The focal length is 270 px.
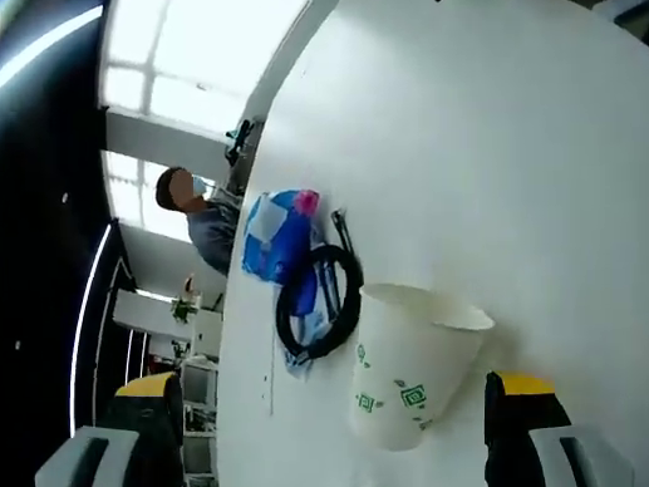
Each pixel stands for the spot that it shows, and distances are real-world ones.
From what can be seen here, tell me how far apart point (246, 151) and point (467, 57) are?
2539 mm

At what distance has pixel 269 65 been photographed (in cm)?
200.1

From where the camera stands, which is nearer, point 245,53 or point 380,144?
point 380,144

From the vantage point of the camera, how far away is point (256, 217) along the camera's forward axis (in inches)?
14.22

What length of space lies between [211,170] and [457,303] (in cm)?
371.3

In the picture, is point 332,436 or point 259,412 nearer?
point 332,436

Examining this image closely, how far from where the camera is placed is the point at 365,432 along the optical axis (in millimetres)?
122

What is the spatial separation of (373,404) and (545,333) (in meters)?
0.100

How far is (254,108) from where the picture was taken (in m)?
2.435

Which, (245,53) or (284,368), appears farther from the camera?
(245,53)

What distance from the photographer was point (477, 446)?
10.3cm

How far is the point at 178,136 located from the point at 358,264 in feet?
11.282

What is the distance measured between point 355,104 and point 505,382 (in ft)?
1.416

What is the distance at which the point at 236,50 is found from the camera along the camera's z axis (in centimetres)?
189.2

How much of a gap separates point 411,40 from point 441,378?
426mm

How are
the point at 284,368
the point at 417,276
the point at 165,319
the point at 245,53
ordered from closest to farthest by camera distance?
the point at 417,276
the point at 284,368
the point at 245,53
the point at 165,319

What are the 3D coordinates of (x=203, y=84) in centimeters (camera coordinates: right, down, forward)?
(-128.6, -166.8, 222.0)

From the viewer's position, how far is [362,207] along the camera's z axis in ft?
0.967

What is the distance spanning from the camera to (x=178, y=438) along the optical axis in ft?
0.205

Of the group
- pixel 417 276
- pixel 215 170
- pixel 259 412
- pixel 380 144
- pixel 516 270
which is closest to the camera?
pixel 516 270

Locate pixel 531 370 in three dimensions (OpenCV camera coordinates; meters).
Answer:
(0.109, 0.067, 0.097)

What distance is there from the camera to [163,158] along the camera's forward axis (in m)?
3.099

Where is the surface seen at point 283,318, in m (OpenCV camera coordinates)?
(-0.053, 0.093, 0.321)
